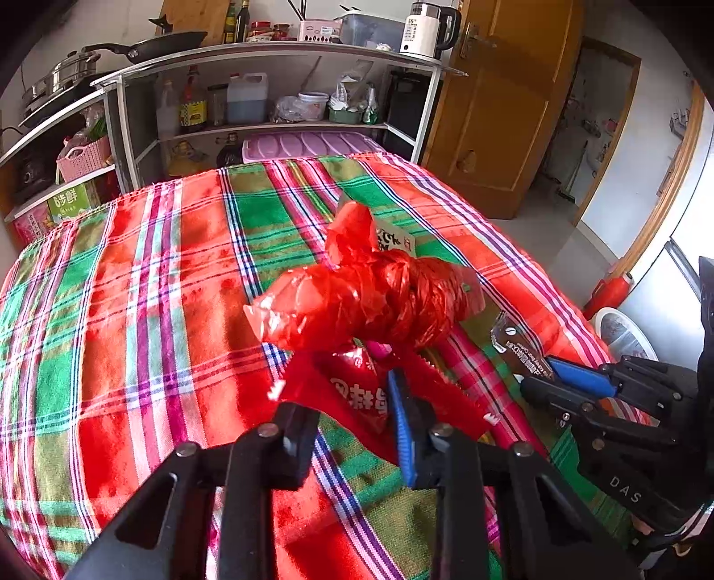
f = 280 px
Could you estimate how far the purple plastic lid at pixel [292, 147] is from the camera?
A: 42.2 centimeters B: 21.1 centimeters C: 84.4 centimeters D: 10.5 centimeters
C

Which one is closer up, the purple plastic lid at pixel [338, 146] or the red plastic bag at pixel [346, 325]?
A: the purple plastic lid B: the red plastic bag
B

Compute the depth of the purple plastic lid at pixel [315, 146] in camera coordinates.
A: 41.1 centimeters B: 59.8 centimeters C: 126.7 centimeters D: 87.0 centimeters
D

